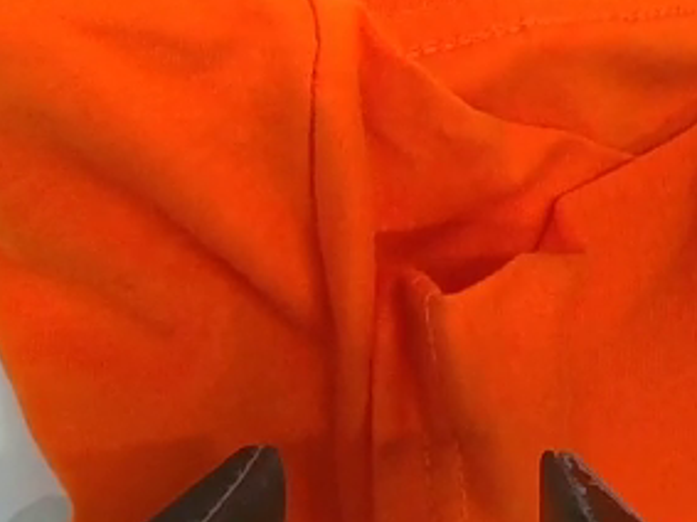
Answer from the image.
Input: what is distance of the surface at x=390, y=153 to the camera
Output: about 167 mm
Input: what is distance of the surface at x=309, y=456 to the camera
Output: about 176 mm
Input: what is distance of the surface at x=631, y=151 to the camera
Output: about 209 mm
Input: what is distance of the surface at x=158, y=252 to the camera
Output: about 161 mm
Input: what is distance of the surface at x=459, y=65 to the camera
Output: about 184 mm
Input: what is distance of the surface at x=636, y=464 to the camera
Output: about 207 mm
